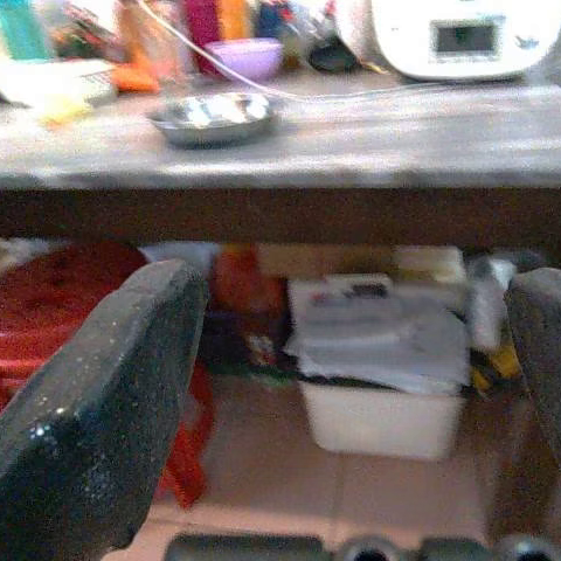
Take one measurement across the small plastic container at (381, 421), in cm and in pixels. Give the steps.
Actual size ≈ 29.3 cm
Edges: (309, 415), (456, 429)
Apparent size = sqrt((456 - 309)^2 + (429 - 415)^2) = 148 px
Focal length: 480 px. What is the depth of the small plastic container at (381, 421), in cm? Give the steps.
Distance from the camera = focal length * actual size / apparent size = 480 * 29.3 / 148 = 95.0 cm
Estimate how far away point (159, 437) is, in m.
0.08
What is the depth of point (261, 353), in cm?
123.3
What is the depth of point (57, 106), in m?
0.70
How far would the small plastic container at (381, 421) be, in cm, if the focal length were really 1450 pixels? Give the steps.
Distance from the camera = focal length * actual size / apparent size = 1450 * 29.3 / 148 = 287.1 cm
